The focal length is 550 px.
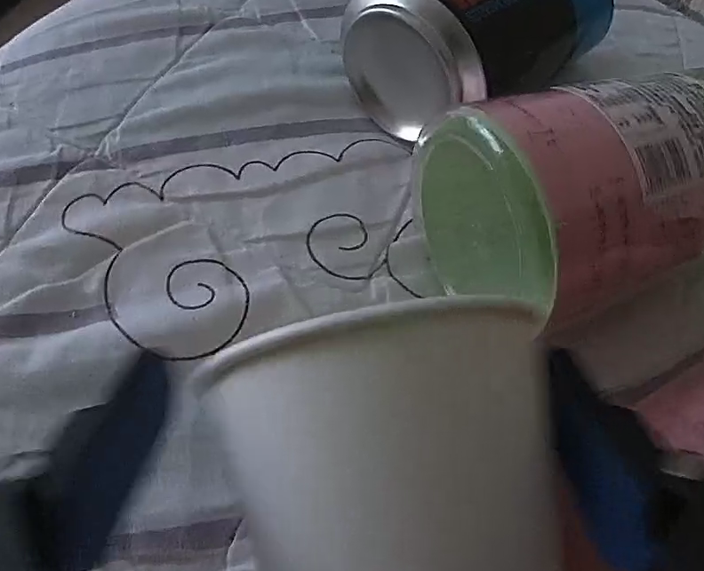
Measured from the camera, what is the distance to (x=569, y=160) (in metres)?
0.11

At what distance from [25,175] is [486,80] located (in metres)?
0.15

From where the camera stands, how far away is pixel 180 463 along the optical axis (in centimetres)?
12.9

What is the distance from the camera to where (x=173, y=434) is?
0.13m

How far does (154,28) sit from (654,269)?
208 millimetres

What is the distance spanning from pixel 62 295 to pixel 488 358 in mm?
122

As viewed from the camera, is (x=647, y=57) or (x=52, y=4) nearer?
(x=647, y=57)

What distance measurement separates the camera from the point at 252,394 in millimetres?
85

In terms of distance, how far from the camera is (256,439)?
0.09 metres

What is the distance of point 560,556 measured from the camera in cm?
8.6

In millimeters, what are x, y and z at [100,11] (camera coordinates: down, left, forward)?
(-121, 116, 207)

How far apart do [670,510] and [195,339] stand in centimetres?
12.0

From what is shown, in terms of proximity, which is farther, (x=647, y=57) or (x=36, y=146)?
(x=647, y=57)

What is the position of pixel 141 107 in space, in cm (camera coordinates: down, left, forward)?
(-6.3, 7.7, 18.2)

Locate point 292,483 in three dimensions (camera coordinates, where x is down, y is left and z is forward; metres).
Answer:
(0.031, 0.009, 0.081)

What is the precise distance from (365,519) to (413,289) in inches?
3.61

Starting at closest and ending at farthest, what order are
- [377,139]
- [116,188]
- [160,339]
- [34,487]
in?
1. [34,487]
2. [160,339]
3. [116,188]
4. [377,139]

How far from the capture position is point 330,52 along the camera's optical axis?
0.20m

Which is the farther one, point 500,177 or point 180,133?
point 180,133

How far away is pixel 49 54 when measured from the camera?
19.2cm

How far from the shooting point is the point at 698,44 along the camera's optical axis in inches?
9.99

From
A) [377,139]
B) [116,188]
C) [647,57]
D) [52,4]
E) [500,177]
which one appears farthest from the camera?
[52,4]
